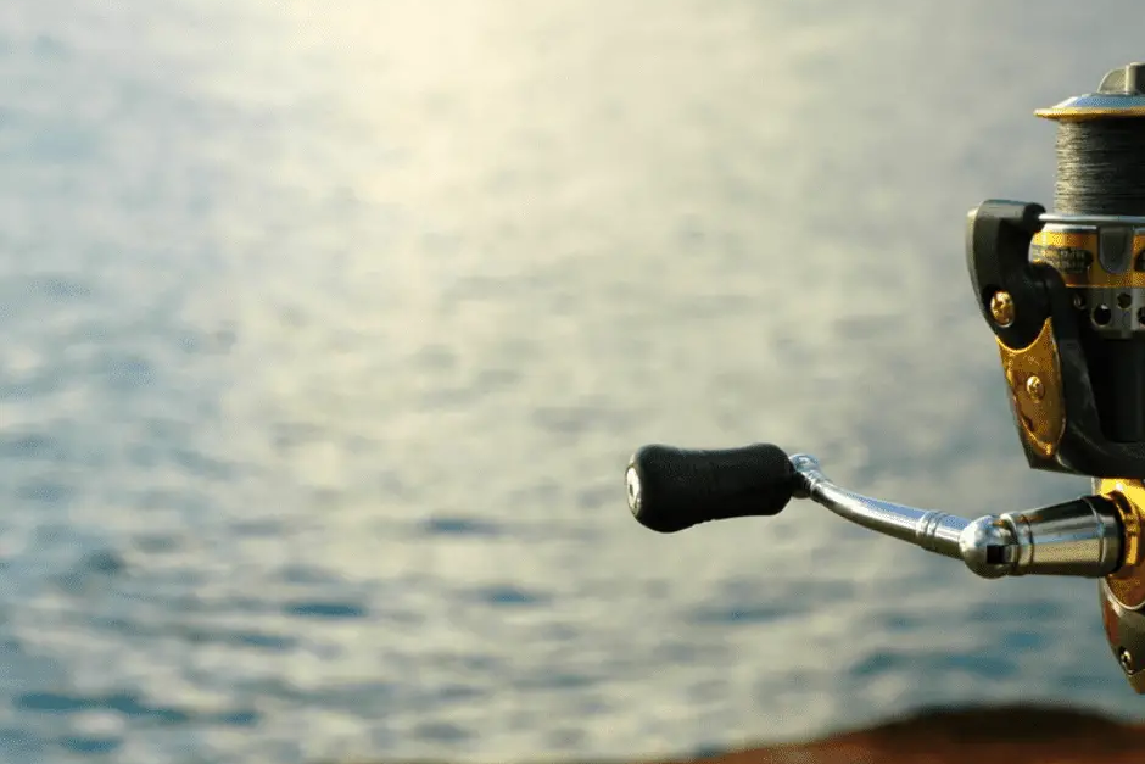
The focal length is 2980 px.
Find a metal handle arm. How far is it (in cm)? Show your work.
Location: (984, 536)
Endpoints: (794, 492), (1121, 551)
Apparent span = √((1121 - 794)² + (551 - 492)²) = 332 px
True span ≈ 7.1 cm
Distance from the camera = focal length × true span / apparent span = 2980 × 7.1 / 332 = 63.7 cm
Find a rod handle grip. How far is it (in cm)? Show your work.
Location: (707, 485)
Endpoints: (626, 491), (799, 478)
Apparent span = √((799 - 626)² + (491 - 478)²) = 173 px
True span ≈ 4.1 cm
Distance from the camera = focal length × true span / apparent span = 2980 × 4.1 / 173 = 70.6 cm
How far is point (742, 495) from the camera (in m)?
0.70
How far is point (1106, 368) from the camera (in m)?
0.64
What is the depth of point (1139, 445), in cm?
63.6
